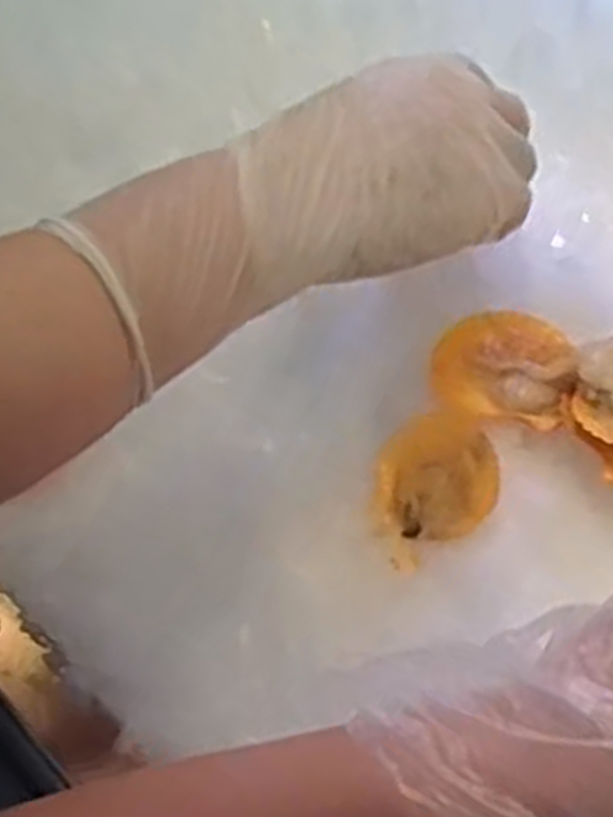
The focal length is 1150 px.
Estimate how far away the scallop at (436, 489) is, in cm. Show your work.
Opposite edges: (416, 416), (416, 566)
Physical size ≈ 6.2 cm
Apparent size = 566 - 416 = 150 px
Distance from the camera = focal length * physical size / apparent size = 1150 * 6.2 / 150 = 47.5 cm
